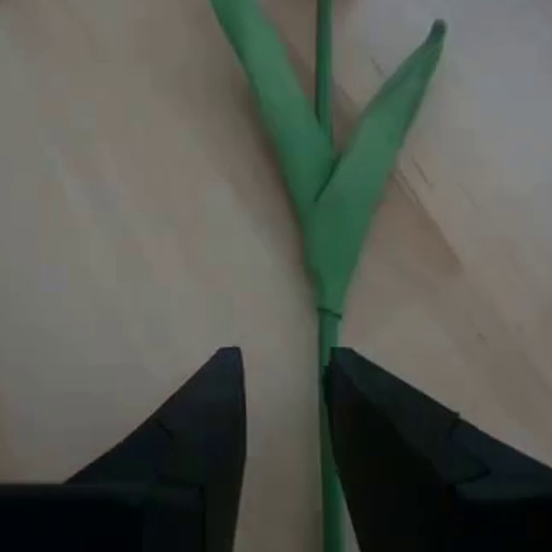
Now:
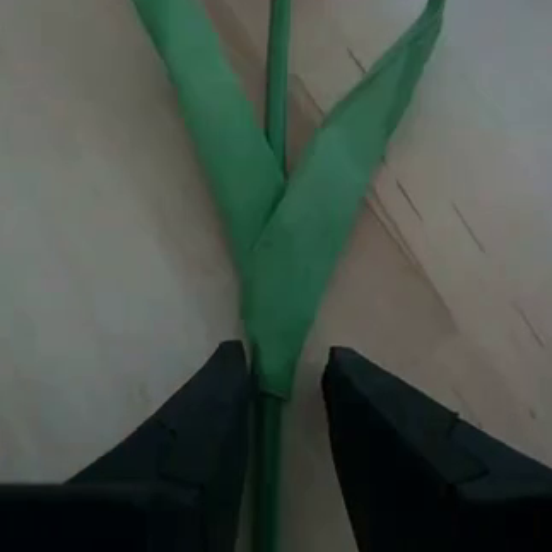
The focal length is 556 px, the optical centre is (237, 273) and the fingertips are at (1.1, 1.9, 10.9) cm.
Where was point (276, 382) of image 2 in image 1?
[332, 302]
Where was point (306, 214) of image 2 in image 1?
[351, 183]
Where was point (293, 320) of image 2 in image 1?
[344, 259]
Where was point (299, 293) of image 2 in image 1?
[348, 238]
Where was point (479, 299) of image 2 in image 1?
[477, 249]
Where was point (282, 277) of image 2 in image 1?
[336, 227]
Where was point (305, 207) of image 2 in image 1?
[350, 175]
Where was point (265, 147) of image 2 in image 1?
[318, 128]
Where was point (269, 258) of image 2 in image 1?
[324, 215]
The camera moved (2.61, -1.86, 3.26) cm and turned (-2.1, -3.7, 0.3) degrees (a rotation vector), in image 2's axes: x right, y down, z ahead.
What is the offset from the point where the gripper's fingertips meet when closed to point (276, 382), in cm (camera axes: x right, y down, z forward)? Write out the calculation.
Same point in image 1: (332, 302)
Lens distortion: small
With the camera's turn undone = (332, 302) rotated by (2.1, 3.7, -0.3) degrees = (369, 281)
Parallax in y = 281 − 382 = -101 px
Pixels from centre = 281 − 273 = 8 px
Depth = (focal length × move down − pixels from centre × move ahead) ÷ parallax = (556 × (-1.86) − 8 × 3.26) ÷ (-101) = (-1034.16 − 26.08) ÷ (-101) = -1060.24 ÷ (-101) = 10.5 cm
Right of the camera = (x − centre x) × depth ÷ focal length = (276 − 237) × 10.5 ÷ 556 = 0.7 cm
Down from the camera = (y − centre y) × depth ÷ focal length = (382 − 273) × 10.5 ÷ 556 = 2.1 cm
Offset = (right, down, depth) − fingertips = (0.7, 2.1, 10.5) − (1.1, 1.9, 10.9) = (-0.4, 0.2, -0.4) cm
If I closed now, would that point be between the fingertips? yes
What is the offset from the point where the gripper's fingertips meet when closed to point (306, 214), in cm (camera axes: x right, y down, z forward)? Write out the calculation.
Same point in image 1: (351, 183)
Lens distortion: small
With the camera's turn undone = (351, 183) rotated by (2.1, 3.7, -0.3) degrees = (389, 160)
Parallax in x = 389 − 306 = 83 px
Pixels from centre = 389 − 237 = 152 px
Depth = (focal length × move right − pixels from centre × move ahead) ÷ parallax = (556 × 2.61 − 152 × 3.26) ÷ 83 = (1451.16 − 495.52) ÷ 83 = 955.64 ÷ 83 = 11.5 cm
Right of the camera = (x − centre x) × depth ÷ focal length = (306 − 237) × 11.5 ÷ 556 = 1.4 cm
Down from the camera = (y − centre y) × depth ÷ focal length = (214 − 273) × 11.5 ÷ 556 = -1.2 cm
Offset = (right, down, depth) − fingertips = (1.4, -1.2, 11.5) − (1.1, 1.9, 10.9) = (0.3, -3.1, 0.6) cm
If I closed now, would that point be between the fingertips? no
